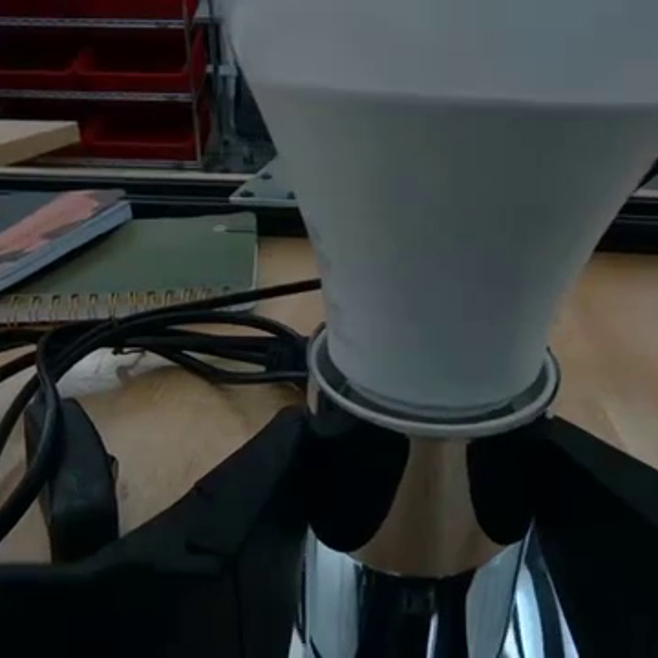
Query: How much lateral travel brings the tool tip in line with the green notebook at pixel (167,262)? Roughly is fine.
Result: Left: 11 cm
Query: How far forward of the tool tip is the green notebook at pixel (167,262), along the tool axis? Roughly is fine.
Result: 20 cm
